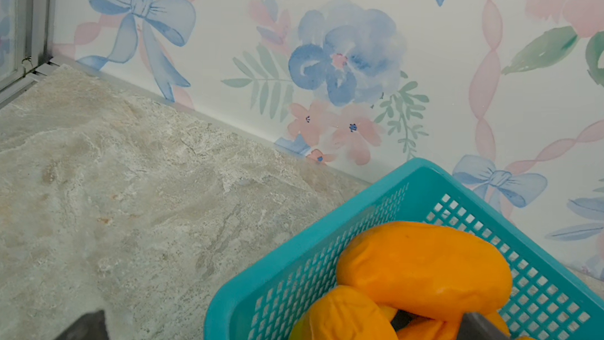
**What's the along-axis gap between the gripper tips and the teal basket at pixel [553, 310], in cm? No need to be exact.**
About 19 cm.

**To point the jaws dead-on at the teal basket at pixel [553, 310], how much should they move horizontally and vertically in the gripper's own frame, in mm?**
Right 277 mm / down 251 mm.

